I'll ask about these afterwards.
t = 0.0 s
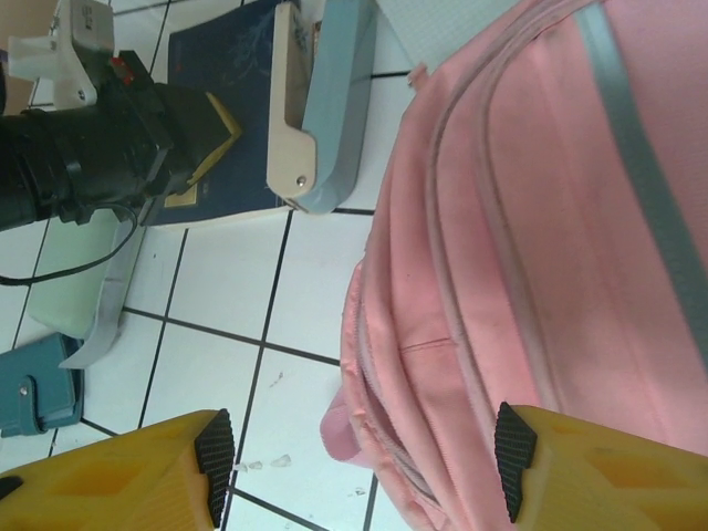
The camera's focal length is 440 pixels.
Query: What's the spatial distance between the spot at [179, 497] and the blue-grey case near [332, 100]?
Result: 25.3 cm
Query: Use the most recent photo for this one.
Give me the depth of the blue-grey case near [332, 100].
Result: 27.7 cm
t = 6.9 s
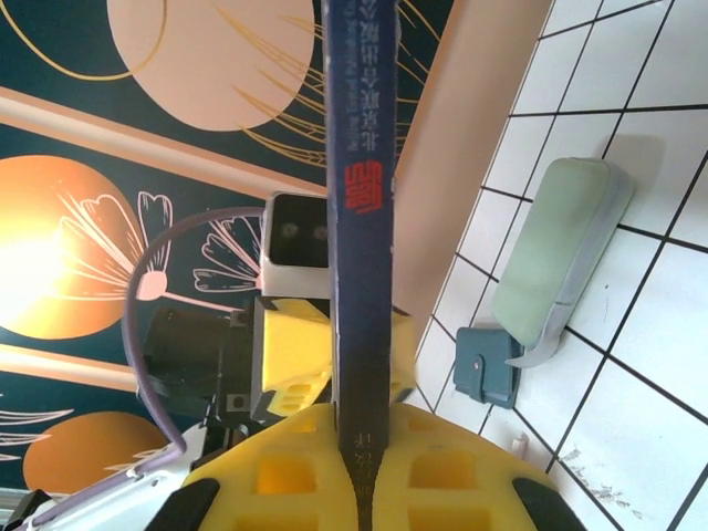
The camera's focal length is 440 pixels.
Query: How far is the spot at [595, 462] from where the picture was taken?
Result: 33.7 cm
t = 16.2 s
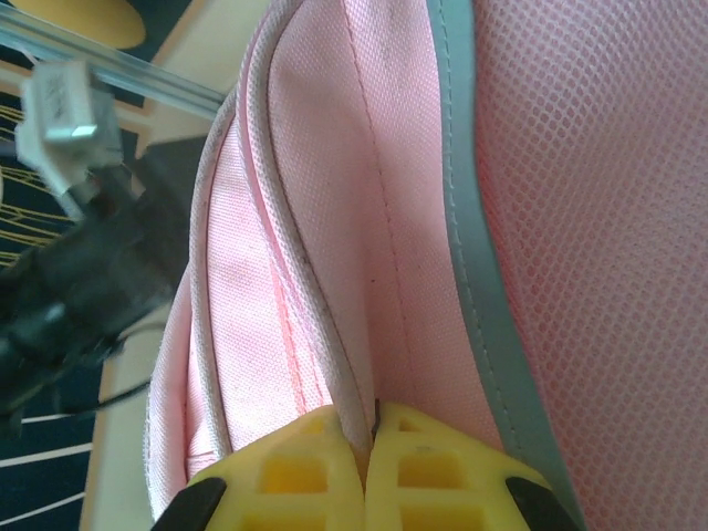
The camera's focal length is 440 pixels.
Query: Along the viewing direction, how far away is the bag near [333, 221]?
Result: 8.8 cm
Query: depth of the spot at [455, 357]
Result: 8.5 cm
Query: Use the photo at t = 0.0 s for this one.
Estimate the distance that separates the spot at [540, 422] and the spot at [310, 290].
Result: 22.9 cm
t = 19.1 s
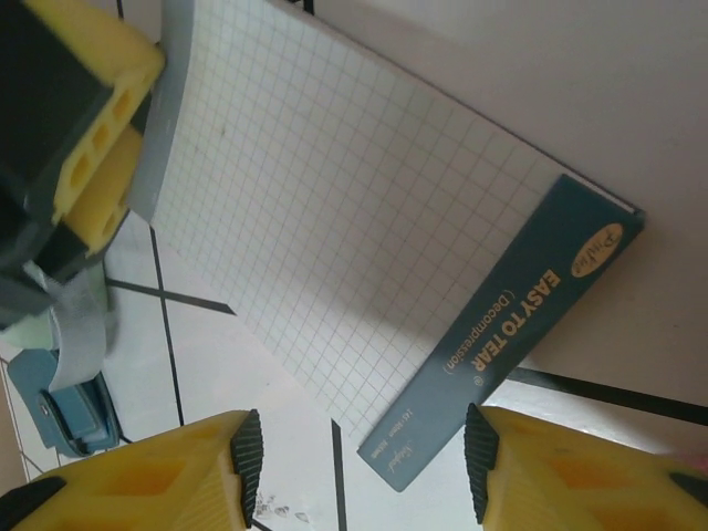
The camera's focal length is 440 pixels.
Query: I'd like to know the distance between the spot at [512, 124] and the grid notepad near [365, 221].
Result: 4.7 cm
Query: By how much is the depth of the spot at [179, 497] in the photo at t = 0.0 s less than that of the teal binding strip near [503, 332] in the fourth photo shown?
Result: 3.4 cm
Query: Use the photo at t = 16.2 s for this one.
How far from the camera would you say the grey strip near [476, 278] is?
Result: 8.4 cm
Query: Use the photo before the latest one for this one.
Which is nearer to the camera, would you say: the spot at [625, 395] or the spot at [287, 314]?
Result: the spot at [625, 395]
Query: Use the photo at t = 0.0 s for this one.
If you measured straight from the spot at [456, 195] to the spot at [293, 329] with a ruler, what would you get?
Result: 15.7 cm
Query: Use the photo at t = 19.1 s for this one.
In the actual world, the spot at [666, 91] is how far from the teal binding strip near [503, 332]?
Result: 5.8 cm
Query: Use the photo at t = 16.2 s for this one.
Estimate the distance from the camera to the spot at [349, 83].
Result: 9.9 cm
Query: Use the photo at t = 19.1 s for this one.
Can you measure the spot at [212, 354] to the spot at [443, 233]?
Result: 12.0 cm
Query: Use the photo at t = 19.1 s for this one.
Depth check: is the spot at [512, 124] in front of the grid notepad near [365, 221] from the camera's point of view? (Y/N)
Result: Y
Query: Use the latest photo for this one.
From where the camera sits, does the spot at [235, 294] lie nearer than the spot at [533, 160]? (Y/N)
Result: N
